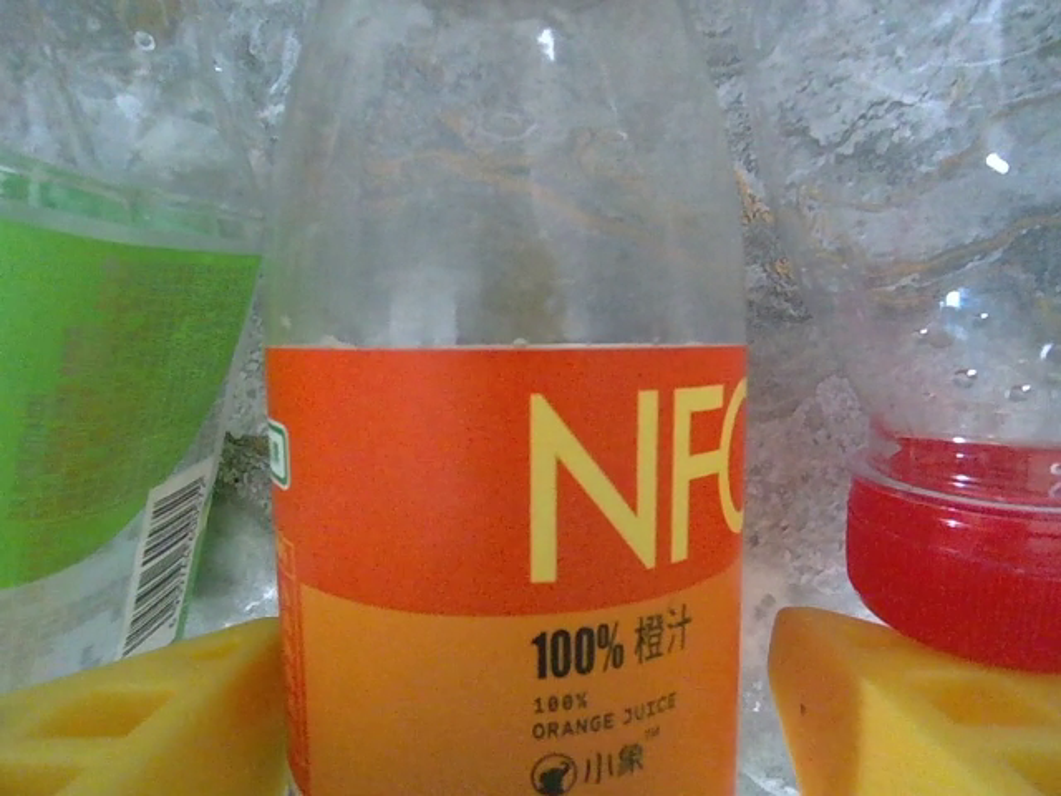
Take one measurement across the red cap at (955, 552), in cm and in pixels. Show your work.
Real size ≈ 2.4 cm
Opposite edges: (950, 651), (961, 441)
Size in pixels = √((961 - 950)² + (651 - 441)²) = 210 px
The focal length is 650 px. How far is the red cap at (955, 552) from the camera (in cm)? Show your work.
Distance = focal length · real size / size in pixels = 650 · 2.4 / 210 = 7.4 cm
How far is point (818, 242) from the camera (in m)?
0.11
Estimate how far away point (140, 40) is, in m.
0.11
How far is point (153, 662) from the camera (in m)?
0.07
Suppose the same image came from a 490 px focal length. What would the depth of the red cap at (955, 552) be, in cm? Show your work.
Distance = focal length · real size / size in pixels = 490 · 2.4 / 210 = 5.6 cm
